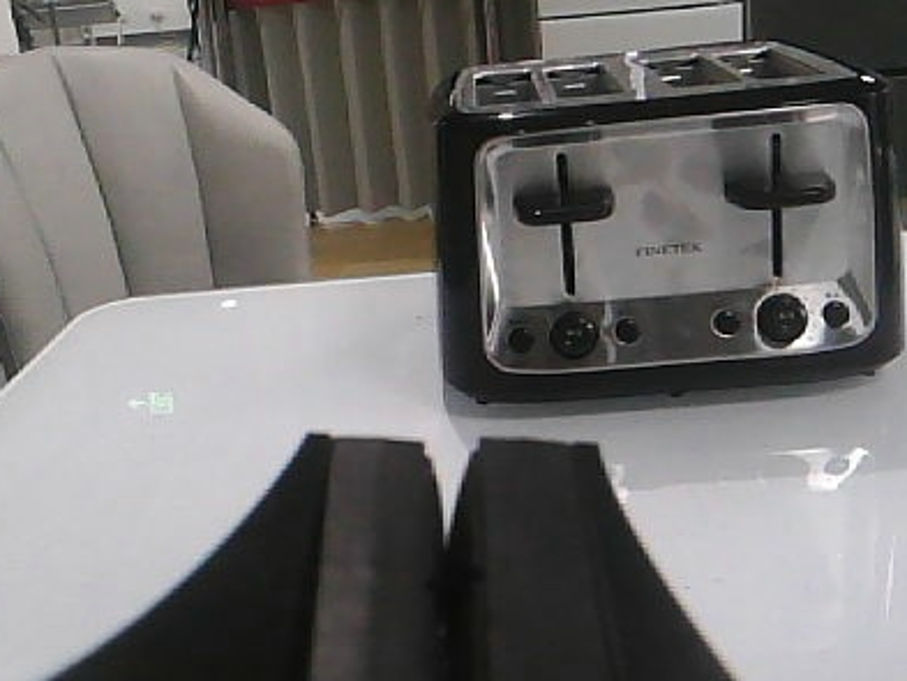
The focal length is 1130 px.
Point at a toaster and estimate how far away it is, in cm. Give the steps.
Pixel: (668, 220)
Edge pixels: (436, 238), (894, 203)
Size in the image = √((894 − 436)² + (238 − 203)²) = 459 px
Physical size ≈ 24.7 cm
Distance from the camera = focal length × physical size / size in the image = 1130 × 24.7 / 459 = 60.8 cm
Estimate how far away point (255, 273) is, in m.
1.68
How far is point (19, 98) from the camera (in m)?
1.52
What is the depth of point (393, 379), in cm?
72.3
